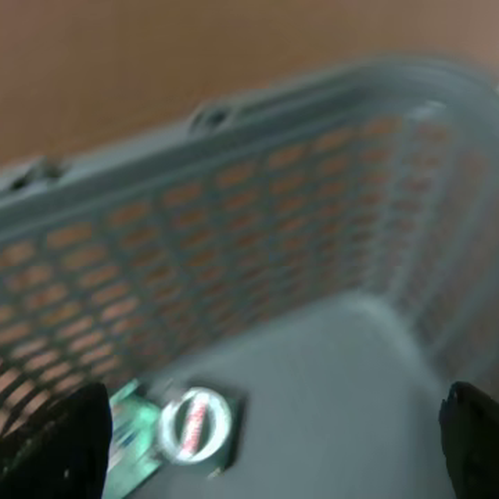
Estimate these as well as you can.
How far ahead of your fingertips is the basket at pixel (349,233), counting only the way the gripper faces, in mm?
291 millimeters
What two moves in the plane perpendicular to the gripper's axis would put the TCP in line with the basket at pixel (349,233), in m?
0.068 meters right, 0.089 meters down
